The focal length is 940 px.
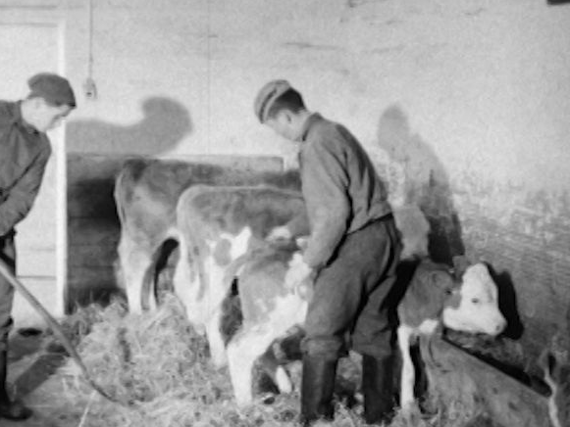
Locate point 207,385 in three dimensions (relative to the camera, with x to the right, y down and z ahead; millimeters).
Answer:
(-528, 1174, 6365)

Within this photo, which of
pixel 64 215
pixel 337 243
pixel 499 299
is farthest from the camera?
pixel 64 215

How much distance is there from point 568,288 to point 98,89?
4.65 meters

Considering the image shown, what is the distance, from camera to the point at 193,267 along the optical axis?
7569 millimetres

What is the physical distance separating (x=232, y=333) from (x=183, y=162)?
191 centimetres

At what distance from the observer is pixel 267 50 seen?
8.95m

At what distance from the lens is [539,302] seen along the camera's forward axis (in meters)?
6.37

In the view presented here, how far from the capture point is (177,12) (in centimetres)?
874

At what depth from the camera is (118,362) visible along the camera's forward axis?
275 inches

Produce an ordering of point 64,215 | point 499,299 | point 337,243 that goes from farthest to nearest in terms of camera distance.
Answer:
point 64,215 → point 499,299 → point 337,243

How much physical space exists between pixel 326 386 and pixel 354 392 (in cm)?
86

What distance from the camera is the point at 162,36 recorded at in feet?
28.7

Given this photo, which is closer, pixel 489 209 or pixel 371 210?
pixel 371 210

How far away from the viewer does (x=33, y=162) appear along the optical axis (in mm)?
5889

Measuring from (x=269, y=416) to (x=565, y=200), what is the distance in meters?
2.32

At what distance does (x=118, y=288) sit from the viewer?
28.7ft

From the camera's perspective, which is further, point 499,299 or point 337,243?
point 499,299

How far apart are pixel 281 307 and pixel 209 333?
1243mm

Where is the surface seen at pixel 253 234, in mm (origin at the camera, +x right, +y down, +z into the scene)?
(-247, 166, 7379)

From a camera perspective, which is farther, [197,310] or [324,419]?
[197,310]

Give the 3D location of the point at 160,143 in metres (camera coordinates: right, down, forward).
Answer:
(-1.18, -0.66, 8.83)

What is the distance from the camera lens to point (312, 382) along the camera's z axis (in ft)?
18.3

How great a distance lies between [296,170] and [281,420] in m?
3.27
